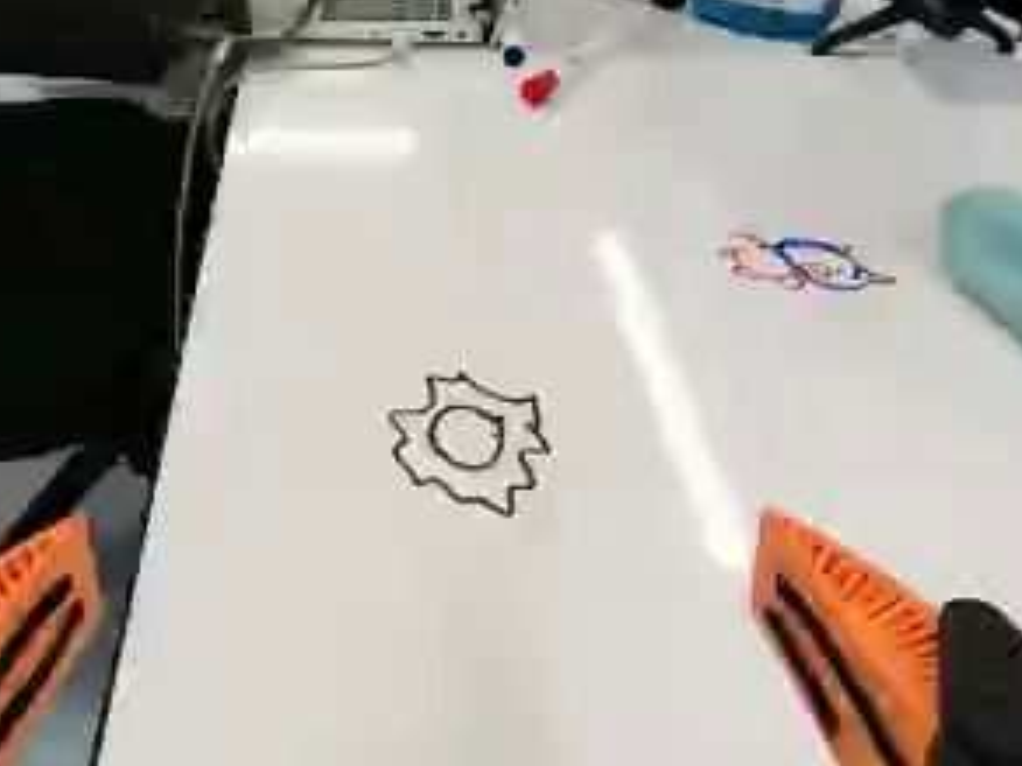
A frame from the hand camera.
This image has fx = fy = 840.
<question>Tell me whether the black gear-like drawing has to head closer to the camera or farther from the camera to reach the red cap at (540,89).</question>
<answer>farther</answer>
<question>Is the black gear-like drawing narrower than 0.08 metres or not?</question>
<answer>yes</answer>
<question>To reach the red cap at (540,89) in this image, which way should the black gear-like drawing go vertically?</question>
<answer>up</answer>
